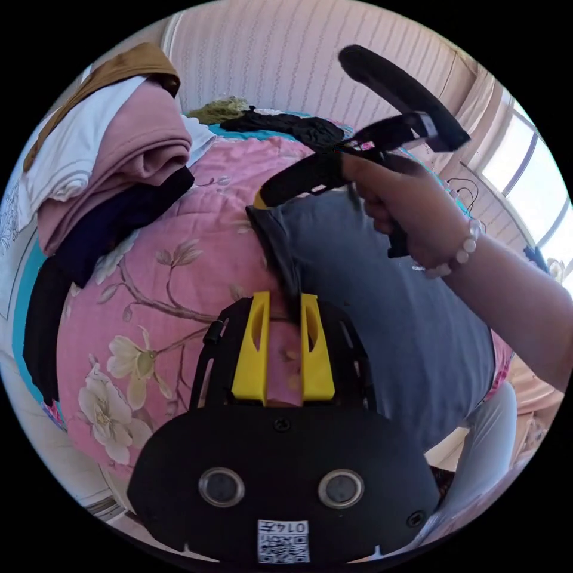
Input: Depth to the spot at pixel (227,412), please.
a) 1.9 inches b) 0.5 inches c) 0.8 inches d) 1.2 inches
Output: a
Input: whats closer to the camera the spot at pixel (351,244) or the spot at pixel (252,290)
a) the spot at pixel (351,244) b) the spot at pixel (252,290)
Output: b
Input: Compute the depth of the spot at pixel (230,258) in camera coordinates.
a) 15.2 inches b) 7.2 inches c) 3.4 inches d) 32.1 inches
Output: b
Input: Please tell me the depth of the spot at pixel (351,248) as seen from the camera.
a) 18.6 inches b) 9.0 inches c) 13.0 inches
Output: b
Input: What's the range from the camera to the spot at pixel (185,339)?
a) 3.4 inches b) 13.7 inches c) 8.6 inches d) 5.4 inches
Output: d
